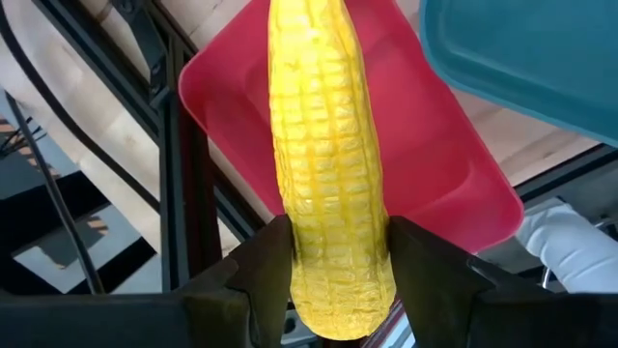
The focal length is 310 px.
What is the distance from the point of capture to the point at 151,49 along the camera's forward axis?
21.6 centimetres

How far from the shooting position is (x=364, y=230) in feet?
0.318

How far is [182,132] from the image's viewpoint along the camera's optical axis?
0.624 feet

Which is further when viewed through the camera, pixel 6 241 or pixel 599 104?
pixel 6 241

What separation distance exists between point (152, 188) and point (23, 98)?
6.05 inches

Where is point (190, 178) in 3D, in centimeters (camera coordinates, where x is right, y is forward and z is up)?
(-6.8, 17.5, -0.1)

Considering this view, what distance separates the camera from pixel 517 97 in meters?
0.177

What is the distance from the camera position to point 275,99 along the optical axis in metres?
0.093

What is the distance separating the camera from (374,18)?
0.212 metres

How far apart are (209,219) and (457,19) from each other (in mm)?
196

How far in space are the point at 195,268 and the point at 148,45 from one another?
162 millimetres

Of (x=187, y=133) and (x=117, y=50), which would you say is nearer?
(x=187, y=133)

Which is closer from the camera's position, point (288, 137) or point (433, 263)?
point (433, 263)

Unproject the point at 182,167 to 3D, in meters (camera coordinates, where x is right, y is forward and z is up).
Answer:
(-0.072, 0.175, 0.005)

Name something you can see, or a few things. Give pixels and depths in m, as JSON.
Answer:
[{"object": "red basket", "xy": [425, 164], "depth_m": 0.242}, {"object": "corn cob", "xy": [328, 164], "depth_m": 0.093}]

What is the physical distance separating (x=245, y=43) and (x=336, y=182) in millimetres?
149

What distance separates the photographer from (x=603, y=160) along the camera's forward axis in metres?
0.201

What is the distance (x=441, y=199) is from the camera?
248 mm
